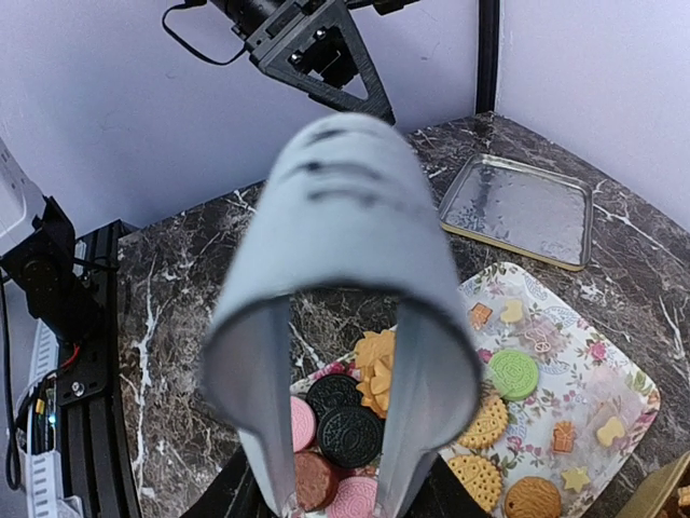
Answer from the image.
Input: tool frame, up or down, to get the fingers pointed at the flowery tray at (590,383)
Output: Down
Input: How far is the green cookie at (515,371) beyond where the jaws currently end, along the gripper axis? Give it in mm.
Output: Around 136 mm
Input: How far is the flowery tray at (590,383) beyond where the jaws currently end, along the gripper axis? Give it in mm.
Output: Around 114 mm
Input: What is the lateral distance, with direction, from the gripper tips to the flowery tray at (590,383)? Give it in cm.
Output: Right by 21.0 cm
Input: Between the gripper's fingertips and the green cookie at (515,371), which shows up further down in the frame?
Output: The gripper's fingertips
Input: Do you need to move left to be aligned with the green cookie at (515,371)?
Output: Nope
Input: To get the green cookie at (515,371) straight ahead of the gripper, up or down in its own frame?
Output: Down
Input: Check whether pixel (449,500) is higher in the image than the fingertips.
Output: Nope
